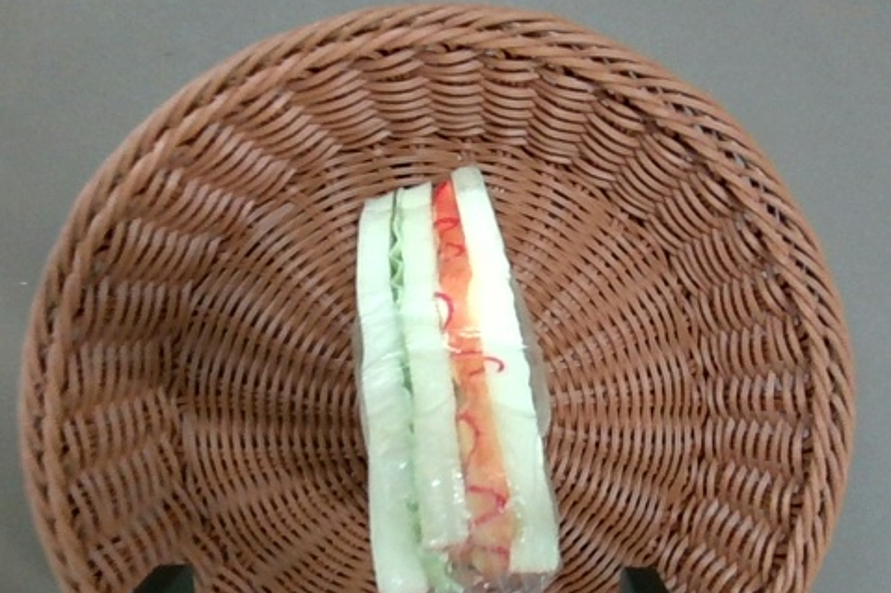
Prompt: How far are the pincers' tips from the basket at (201, 355)? Answer in a sentence.
Response: Distance is 16.1 centimetres.

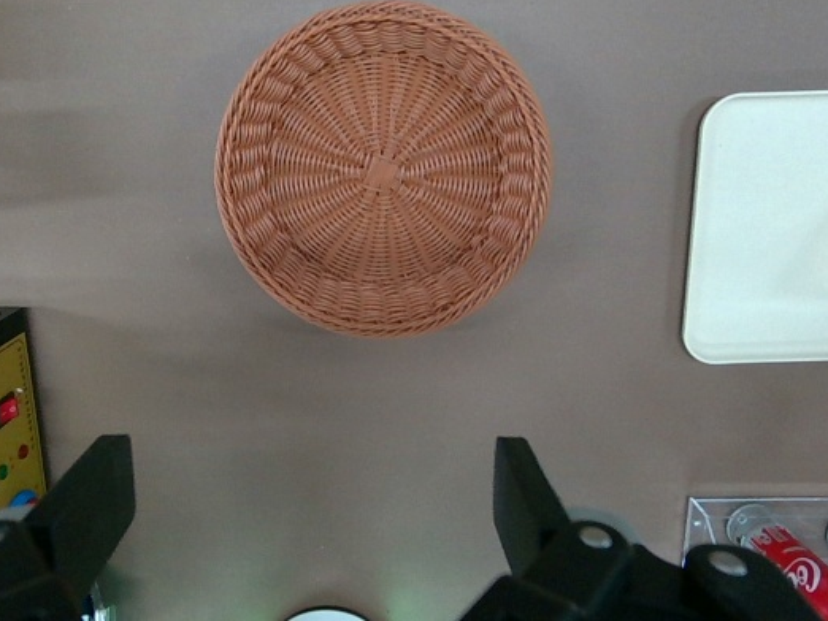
Prompt: How far are the pincers' tips from the basket at (383, 168)? Answer in a sentence.
Response: Distance is 43.0 centimetres.

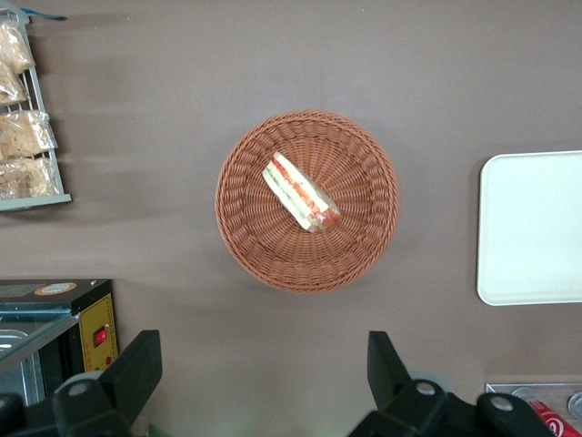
Prompt: How far are the pincers' tips from the sandwich? Answer in a sentence.
Response: Distance is 35.9 centimetres.

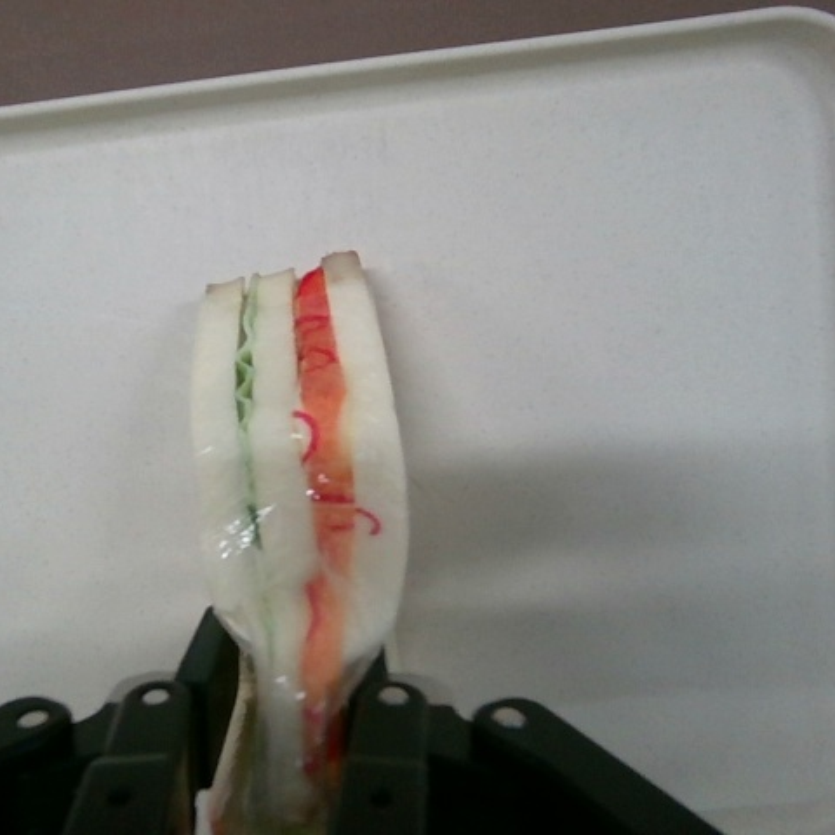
Prompt: How far are the pincers' tips from the sandwich at (301, 470)? Answer in a sentence.
Response: Distance is 5.4 centimetres.

